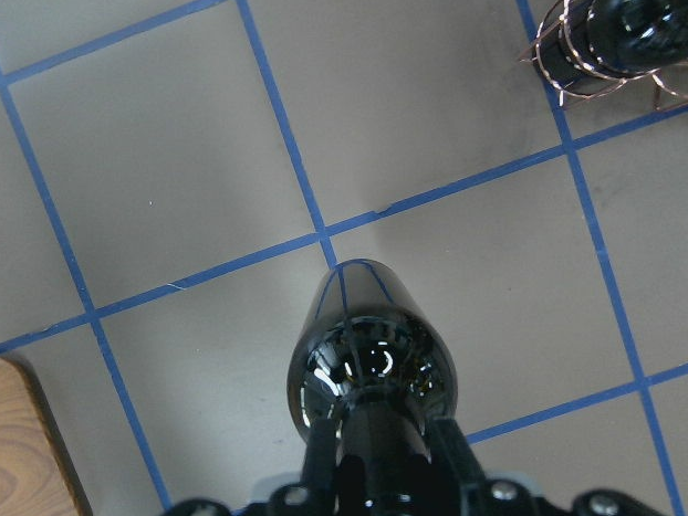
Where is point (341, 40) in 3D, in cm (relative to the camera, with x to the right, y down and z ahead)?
(-0.3, -20.1, 47.2)

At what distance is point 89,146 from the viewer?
0.491 metres

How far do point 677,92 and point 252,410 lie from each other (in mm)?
502

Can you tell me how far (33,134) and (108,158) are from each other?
0.077m

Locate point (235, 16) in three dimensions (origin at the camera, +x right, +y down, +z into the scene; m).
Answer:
(-0.101, -0.225, 0.474)

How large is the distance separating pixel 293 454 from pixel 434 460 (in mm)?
401

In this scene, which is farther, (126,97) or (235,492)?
(235,492)

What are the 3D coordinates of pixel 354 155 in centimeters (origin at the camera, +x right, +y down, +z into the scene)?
(1.0, -9.7, 48.1)

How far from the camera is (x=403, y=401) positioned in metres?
0.168

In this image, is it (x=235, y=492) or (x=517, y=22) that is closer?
(x=517, y=22)

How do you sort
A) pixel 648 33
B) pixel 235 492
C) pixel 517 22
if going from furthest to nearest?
1. pixel 235 492
2. pixel 517 22
3. pixel 648 33

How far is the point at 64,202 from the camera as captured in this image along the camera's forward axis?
19.55 inches

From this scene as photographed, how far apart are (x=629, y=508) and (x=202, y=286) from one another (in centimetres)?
44.2

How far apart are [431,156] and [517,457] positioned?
30.7 cm

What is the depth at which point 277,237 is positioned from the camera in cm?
49.1

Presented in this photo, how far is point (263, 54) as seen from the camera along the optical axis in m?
0.476

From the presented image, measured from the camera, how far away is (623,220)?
0.477 metres

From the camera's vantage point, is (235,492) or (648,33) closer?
(648,33)

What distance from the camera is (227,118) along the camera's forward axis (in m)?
0.483

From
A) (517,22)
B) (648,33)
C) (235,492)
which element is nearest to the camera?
(648,33)

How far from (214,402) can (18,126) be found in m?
0.327

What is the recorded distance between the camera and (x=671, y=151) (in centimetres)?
47.0

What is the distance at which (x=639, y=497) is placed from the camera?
0.501 m
